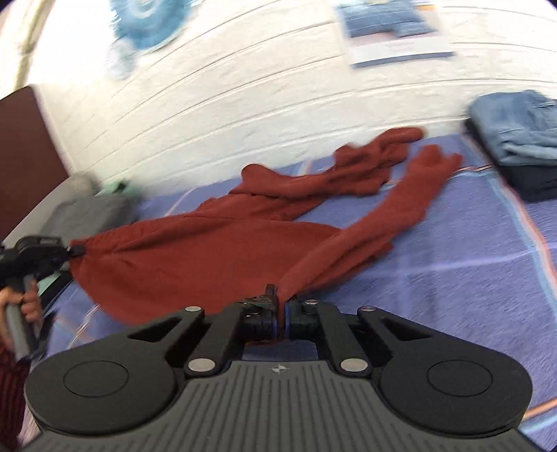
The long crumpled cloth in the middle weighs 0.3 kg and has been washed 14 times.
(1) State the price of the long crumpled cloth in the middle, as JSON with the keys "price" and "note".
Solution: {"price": null, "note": "The photo can't show what the cloth cost."}
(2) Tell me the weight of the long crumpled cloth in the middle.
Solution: The cloth weighs 0.3 kg.
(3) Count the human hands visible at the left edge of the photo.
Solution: There is one hand visible.
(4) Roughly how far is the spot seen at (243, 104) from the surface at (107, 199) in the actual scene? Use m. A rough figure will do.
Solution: approx. 0.40 m
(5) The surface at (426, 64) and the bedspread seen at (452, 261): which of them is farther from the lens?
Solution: the surface at (426, 64)
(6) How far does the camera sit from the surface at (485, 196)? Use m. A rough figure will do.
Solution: approx. 0.23 m
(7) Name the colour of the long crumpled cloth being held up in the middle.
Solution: Rusty reddish brown
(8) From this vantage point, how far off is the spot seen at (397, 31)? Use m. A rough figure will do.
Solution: approx. 0.30 m
